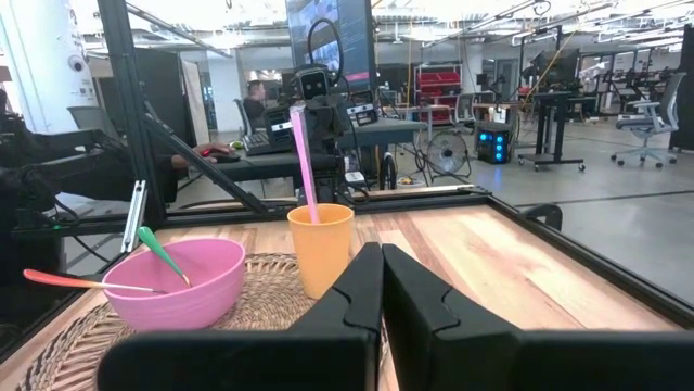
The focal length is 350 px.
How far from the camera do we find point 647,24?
5.237 metres

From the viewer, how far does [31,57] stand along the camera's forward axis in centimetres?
272.6

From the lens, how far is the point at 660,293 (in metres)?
0.398

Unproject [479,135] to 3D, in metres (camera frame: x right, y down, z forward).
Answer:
(2.094, -0.984, 5.537)

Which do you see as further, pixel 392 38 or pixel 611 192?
pixel 392 38

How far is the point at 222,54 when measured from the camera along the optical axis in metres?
4.894

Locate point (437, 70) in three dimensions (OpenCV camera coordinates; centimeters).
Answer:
(137.6, -193.4, 533.0)

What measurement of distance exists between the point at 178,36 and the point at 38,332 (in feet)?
17.407

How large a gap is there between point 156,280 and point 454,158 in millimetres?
5069

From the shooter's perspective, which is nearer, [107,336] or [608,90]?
[107,336]

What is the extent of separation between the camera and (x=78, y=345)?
0.376m

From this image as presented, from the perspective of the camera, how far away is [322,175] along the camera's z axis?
2.497 feet

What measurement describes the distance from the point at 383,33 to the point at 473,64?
4.984 ft

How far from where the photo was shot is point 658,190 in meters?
3.656

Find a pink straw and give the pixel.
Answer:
(304, 163)

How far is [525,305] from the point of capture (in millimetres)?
416

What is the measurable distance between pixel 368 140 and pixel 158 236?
70.9 centimetres

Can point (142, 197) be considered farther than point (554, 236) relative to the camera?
Yes
